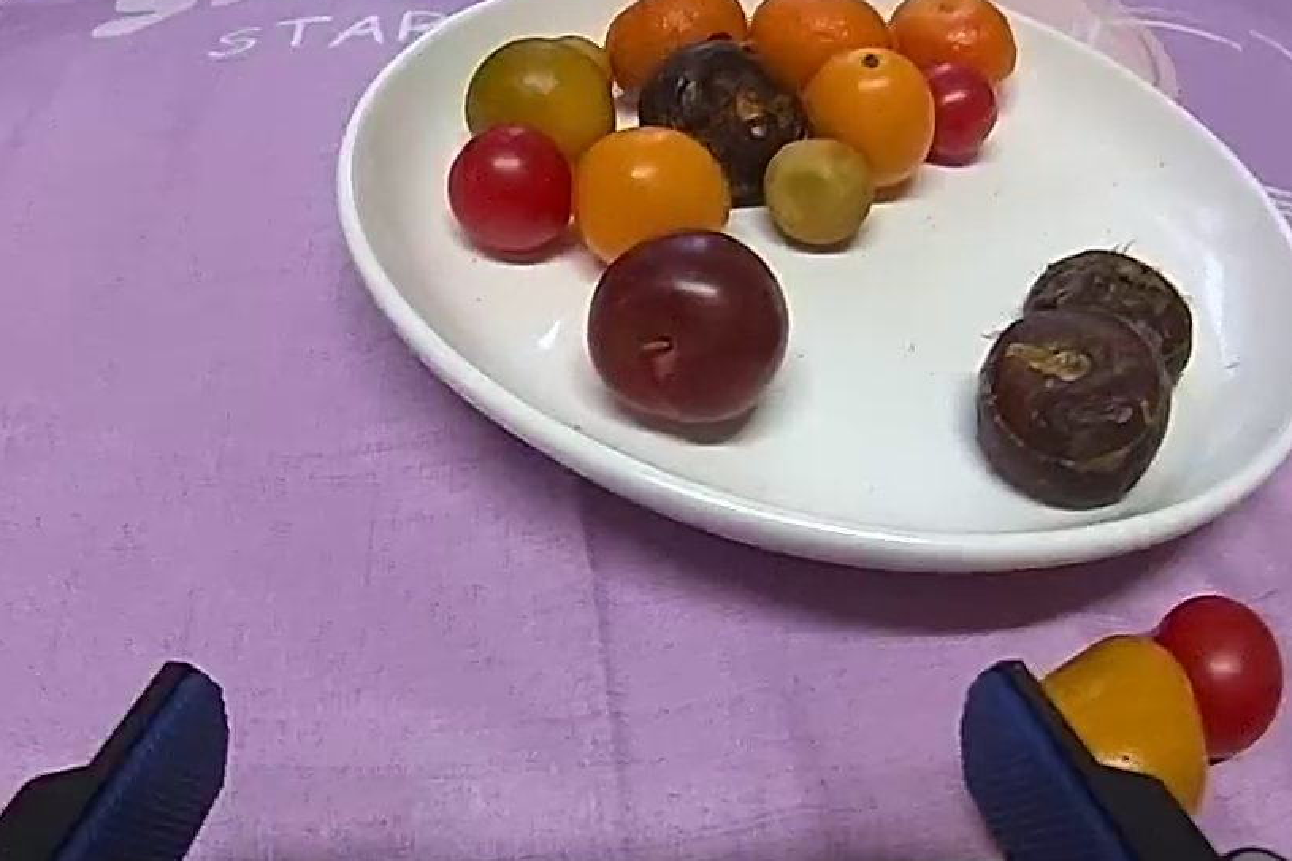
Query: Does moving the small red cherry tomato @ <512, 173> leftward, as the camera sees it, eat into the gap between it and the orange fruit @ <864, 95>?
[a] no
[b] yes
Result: [a] no
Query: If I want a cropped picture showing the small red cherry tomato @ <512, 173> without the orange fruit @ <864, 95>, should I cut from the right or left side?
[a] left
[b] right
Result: [b] right
